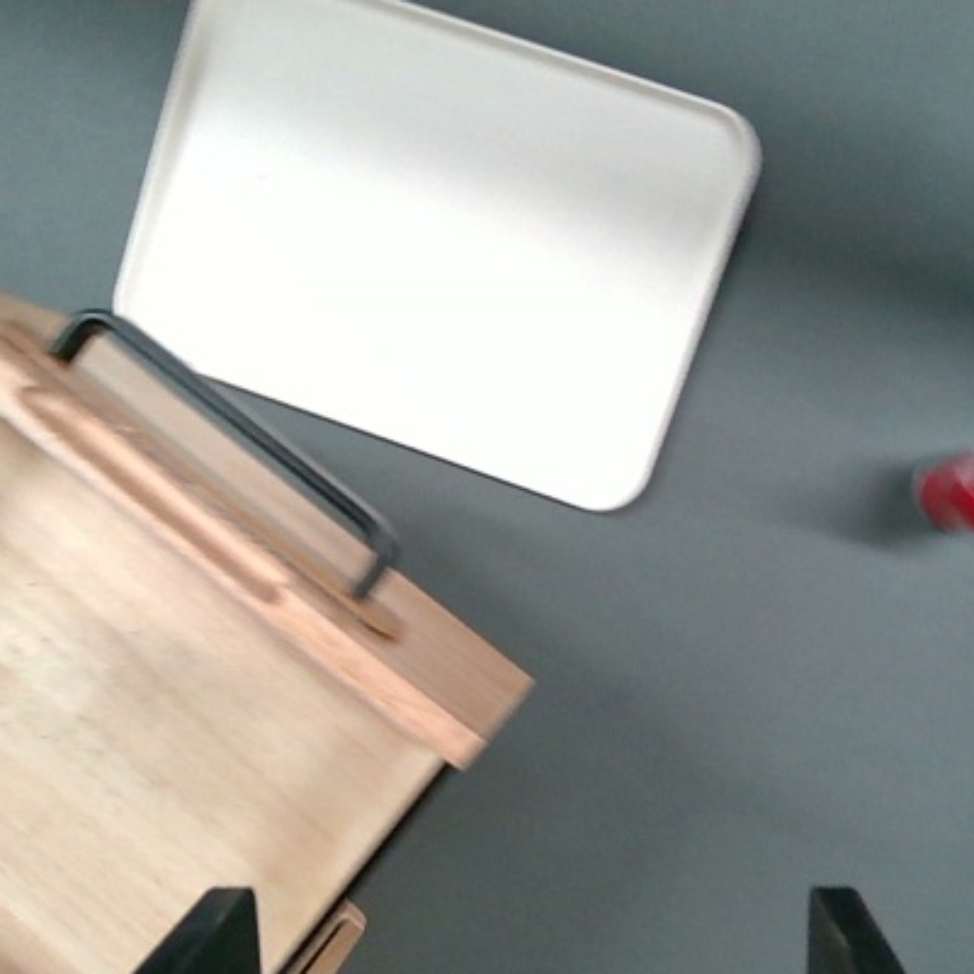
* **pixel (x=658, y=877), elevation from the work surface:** 0.0 in.
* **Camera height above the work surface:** 25.0 in.
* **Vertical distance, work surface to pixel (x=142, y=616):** 8.6 in.
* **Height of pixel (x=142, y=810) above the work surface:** 8.7 in.
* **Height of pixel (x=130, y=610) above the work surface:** 8.6 in.
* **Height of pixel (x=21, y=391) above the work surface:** 12.8 in.
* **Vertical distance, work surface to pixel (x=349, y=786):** 9.0 in.
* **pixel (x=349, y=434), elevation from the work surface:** 0.0 in.
